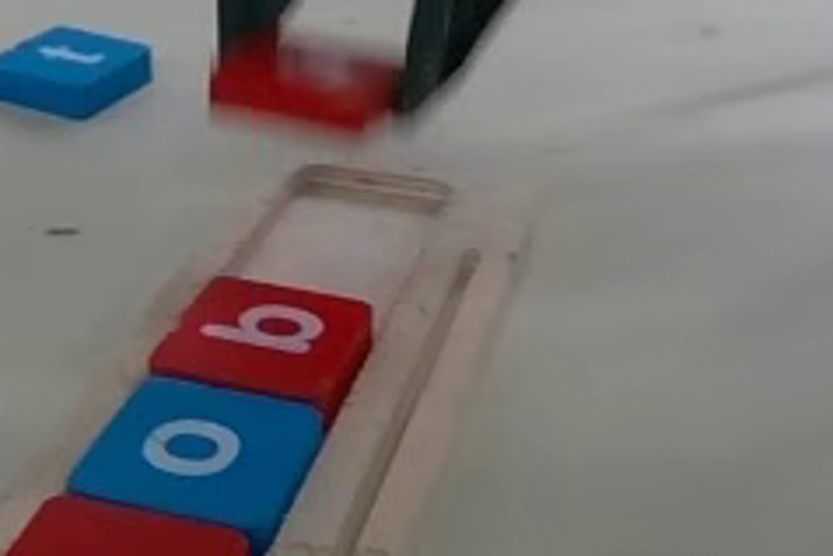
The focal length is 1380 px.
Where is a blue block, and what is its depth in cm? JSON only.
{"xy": [190, 449], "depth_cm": 21.2}
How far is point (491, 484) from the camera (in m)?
0.235
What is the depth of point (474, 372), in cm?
24.9
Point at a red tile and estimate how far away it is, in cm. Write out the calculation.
Pixel: (267, 337)
Edges: (188, 318), (360, 366)
Span in the image = √((360 - 188)² + (366 - 318)²) = 179 px
True span ≈ 3.3 cm
Depth = focal length × true span / span in the image = 1380 × 3.3 / 179 = 25.4 cm
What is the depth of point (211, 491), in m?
0.203
